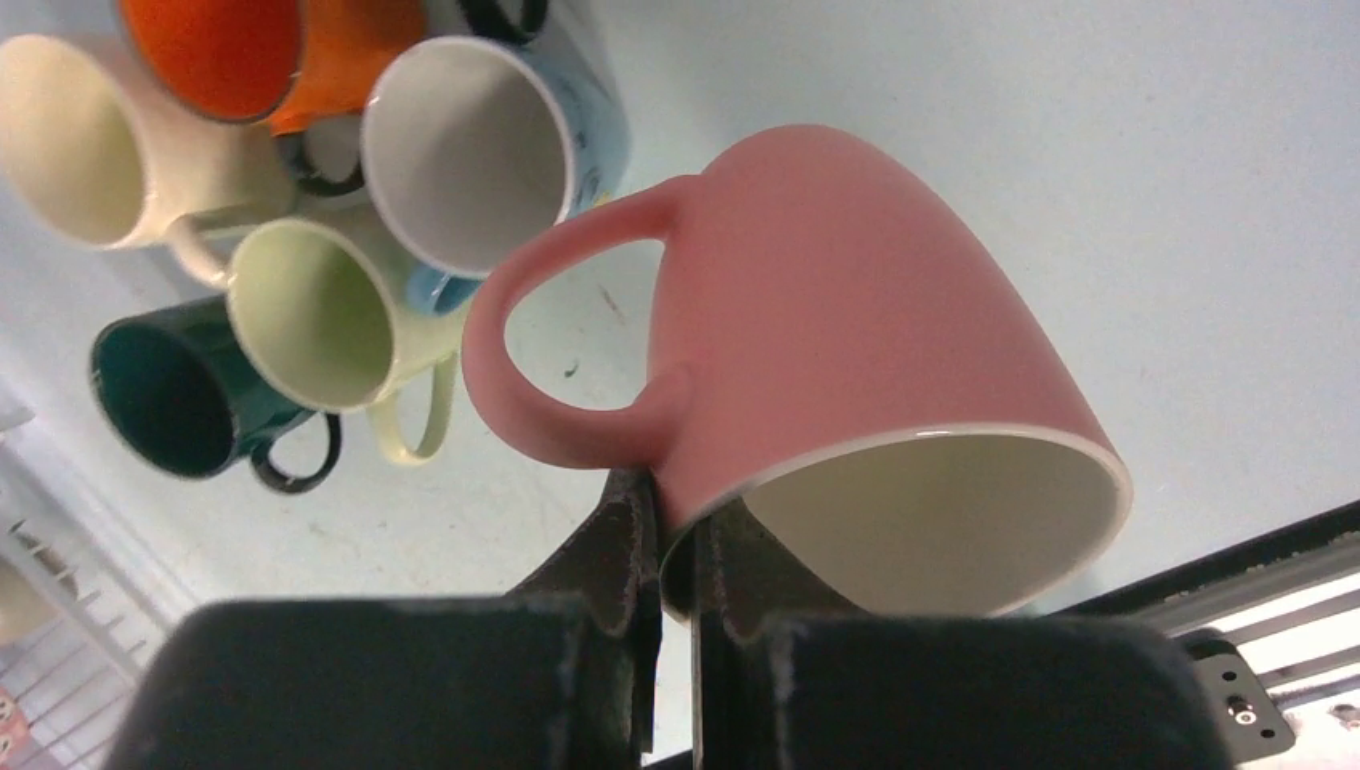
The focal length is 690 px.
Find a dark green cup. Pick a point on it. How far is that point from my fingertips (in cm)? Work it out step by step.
Where the fingertips would meet: pixel (678, 464), depth ≈ 14.9 cm
Dark green cup: pixel (196, 413), depth ≈ 38.9 cm
Forward = object depth - fingertip depth = 38.9 - 14.9 = 24.0 cm
Right of the fingertips ≈ -27.6 cm
Down from the fingertips ≈ -0.1 cm
Total distance = sqrt(forward^2 + right^2 + down^2) = sqrt(24.0^2 + (-27.6)^2 + (-0.1)^2) = 36.6 cm
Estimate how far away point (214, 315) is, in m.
0.35
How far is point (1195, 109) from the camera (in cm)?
26.9
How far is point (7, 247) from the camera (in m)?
0.45
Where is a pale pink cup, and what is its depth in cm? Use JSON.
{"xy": [862, 400], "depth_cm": 10.0}
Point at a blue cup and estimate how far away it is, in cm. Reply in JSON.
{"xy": [493, 151], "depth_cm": 27.3}
